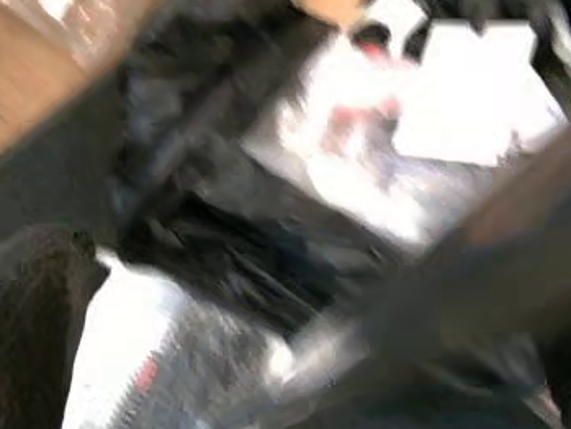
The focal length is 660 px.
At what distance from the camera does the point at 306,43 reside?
64.9 cm

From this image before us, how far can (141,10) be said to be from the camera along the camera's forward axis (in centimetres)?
86.2

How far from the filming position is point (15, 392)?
0.076 m

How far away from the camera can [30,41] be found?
2.751 feet

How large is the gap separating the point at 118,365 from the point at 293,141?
0.293m

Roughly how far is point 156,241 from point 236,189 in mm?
102

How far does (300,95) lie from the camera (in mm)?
627

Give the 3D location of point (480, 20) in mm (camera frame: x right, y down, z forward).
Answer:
(189, -189, 647)

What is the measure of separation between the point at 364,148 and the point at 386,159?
0.078ft

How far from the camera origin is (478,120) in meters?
0.613

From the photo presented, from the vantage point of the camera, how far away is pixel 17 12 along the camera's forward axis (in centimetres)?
82.4

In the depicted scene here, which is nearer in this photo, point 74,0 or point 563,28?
point 563,28

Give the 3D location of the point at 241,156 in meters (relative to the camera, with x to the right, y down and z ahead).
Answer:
(-0.039, -0.052, 0.589)

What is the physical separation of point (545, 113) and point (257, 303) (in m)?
0.317

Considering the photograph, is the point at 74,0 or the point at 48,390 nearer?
the point at 48,390

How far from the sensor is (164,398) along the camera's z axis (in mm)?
661

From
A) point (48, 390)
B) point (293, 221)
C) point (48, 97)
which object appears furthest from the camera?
point (48, 97)
